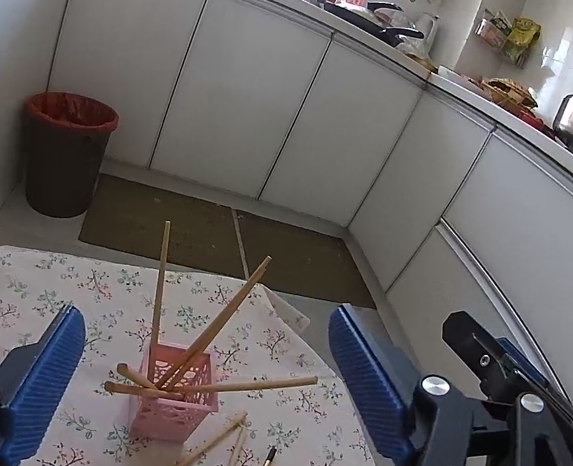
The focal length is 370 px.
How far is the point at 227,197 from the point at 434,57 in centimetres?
120.5

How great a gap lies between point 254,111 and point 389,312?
79.9 cm

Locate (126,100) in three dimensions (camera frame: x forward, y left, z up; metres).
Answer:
(1.031, 0.485, 0.414)

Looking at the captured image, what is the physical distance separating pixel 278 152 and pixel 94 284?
887mm

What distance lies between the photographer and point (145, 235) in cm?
104.5

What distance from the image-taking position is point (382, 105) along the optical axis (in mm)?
1240

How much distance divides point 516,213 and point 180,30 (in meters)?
1.048

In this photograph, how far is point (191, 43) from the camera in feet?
3.204

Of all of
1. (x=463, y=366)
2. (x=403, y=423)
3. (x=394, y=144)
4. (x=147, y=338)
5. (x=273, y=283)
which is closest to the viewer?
(x=403, y=423)

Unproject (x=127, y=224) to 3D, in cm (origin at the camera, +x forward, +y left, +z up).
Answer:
(104.3, 47.0, 2.4)

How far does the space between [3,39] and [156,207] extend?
0.743 m

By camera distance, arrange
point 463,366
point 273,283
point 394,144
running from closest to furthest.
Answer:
point 463,366 < point 273,283 < point 394,144

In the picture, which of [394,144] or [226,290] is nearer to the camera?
[226,290]

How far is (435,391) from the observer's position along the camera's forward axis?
0.083 meters

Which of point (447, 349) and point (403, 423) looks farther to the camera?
point (447, 349)

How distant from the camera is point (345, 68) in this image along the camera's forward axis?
113.2 cm

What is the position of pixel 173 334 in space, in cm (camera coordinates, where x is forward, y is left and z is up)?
(49.5, 15.4, -14.4)

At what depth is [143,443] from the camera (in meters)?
0.352

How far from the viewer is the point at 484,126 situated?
3.152ft

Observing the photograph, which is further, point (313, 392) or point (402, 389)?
point (313, 392)

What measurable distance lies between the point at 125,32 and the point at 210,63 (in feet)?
0.898

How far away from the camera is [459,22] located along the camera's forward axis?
4.688 feet

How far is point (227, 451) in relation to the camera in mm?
394
